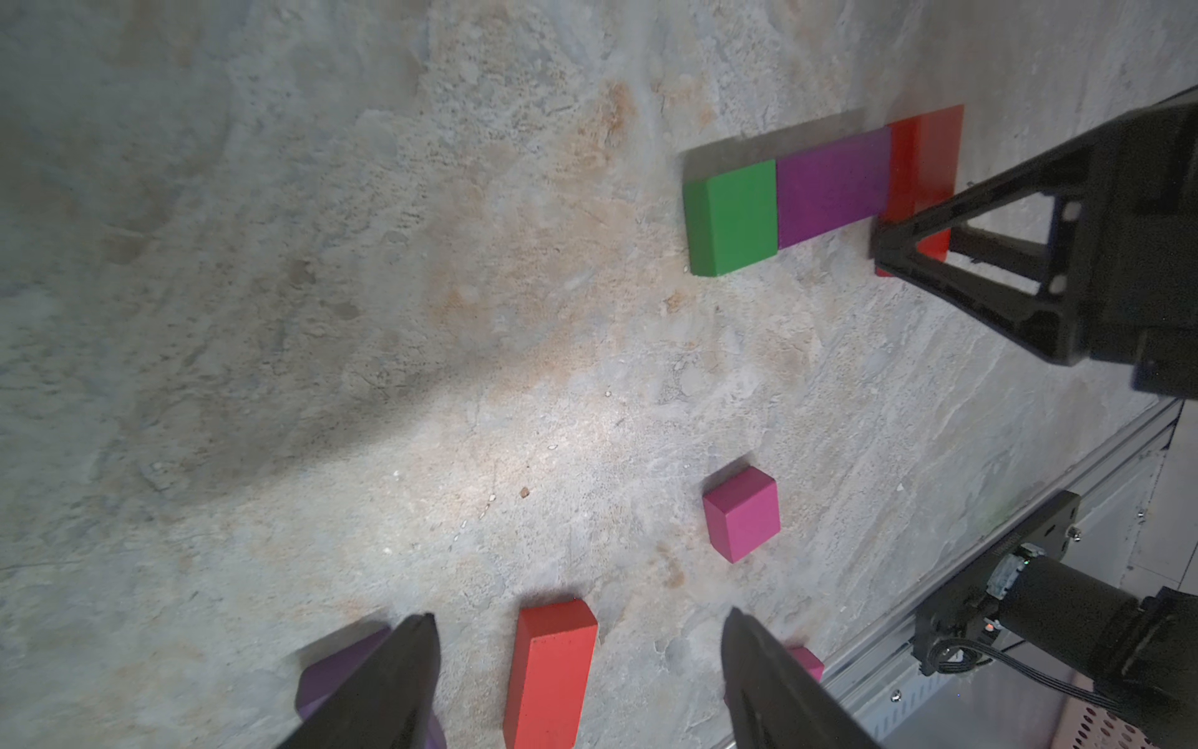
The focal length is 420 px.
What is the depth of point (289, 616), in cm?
13.0
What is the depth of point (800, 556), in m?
0.235
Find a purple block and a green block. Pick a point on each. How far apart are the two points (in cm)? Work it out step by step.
Purple block: at (833, 180), depth ~ 15.3 cm
Green block: at (730, 204), depth ~ 13.8 cm
Difference in the image plane ~ 4.6 cm
Depth difference = 15.3 - 13.8 = 1.5 cm
Total distance = sqrt(difference in the image plane**2 + depth difference**2) = sqrt(4.6**2 + 1.5**2) = 4.8 cm
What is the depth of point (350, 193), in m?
0.107
